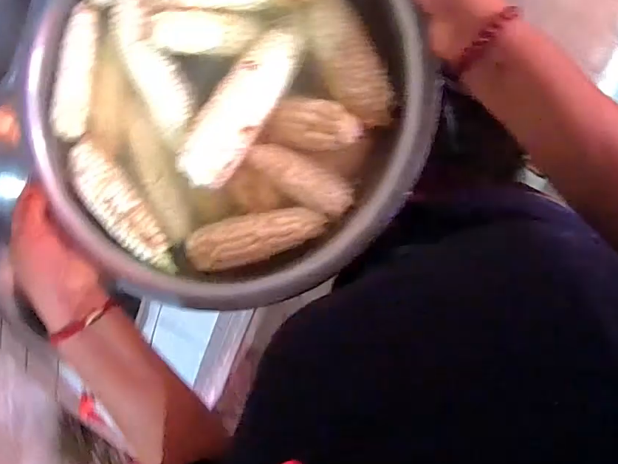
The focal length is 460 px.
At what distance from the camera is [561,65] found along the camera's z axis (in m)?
0.25

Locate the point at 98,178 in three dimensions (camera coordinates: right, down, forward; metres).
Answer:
(-0.194, -0.043, 0.384)

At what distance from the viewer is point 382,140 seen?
1.243ft

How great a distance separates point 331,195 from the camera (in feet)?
1.24

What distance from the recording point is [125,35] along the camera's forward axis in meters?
0.36

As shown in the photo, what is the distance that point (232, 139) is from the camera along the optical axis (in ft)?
1.17

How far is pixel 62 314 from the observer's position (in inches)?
13.31

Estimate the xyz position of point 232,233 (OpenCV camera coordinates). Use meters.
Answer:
(-0.065, 0.002, 0.383)

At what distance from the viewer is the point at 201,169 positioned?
359 millimetres

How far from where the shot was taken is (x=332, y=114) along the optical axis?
34.8 cm

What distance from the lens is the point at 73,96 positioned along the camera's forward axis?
0.37 m

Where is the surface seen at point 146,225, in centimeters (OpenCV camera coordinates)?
(-14.5, -0.3, 38.8)
